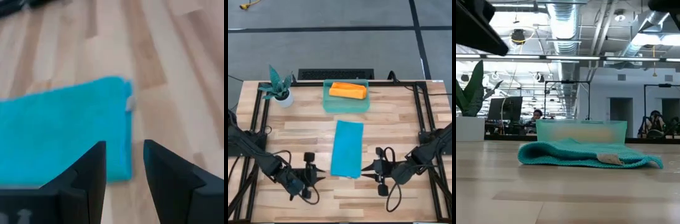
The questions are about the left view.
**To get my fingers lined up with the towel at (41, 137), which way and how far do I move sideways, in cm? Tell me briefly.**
9.5 cm to the left, approximately.

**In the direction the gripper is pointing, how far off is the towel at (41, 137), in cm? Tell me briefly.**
Estimated 14.6 cm.

